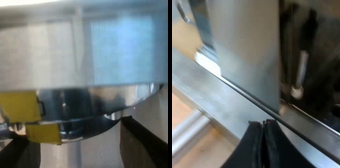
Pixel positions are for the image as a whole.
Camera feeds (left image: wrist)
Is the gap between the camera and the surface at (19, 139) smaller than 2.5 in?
No
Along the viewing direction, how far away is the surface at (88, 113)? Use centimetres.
The camera is 8.8 cm from the surface at (88, 113).
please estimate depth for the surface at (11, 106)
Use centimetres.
Its depth is about 7.9 cm.
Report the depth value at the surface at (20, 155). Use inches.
Depth: 3.3 in.
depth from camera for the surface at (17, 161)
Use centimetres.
The camera is 7.9 cm from the surface at (17, 161).
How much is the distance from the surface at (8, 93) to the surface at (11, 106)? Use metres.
Somewhere around 0.005 m.
